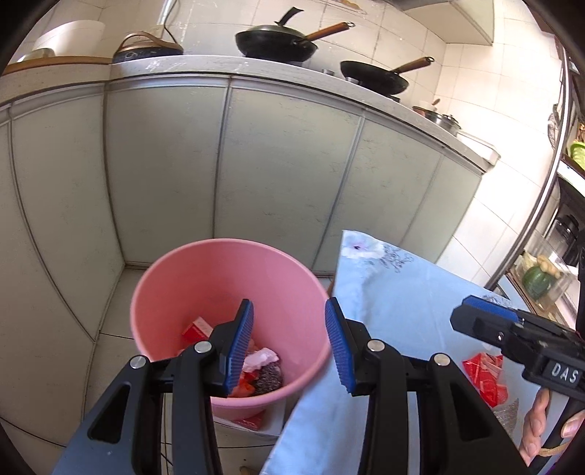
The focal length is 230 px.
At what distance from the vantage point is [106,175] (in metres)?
0.51

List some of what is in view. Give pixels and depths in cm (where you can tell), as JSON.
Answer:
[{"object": "round pink plastic bucket", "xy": [234, 281], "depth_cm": 34.0}, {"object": "crumpled red wrapper", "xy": [486, 376]}]

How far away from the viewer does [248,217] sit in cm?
72.5

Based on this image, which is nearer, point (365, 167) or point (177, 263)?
point (177, 263)

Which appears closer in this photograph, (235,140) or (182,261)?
(182,261)

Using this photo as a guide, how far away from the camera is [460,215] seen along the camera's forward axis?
0.92m

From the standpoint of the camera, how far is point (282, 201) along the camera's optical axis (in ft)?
2.33

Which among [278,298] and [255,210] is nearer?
[278,298]

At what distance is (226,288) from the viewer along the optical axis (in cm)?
34.3

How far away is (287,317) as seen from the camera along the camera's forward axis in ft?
1.06

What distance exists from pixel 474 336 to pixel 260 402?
16.3 cm

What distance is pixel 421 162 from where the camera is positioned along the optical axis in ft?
2.30

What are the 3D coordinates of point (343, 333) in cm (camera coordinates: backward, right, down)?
(-8.8, 2.2, 3.6)

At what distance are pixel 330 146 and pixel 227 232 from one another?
0.43m

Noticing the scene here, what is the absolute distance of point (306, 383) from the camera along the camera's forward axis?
6.78 inches

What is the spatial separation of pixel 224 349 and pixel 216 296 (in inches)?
11.19

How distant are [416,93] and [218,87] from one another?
1.24 meters

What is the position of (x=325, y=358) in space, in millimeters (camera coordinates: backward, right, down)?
(-194, 32, 105)
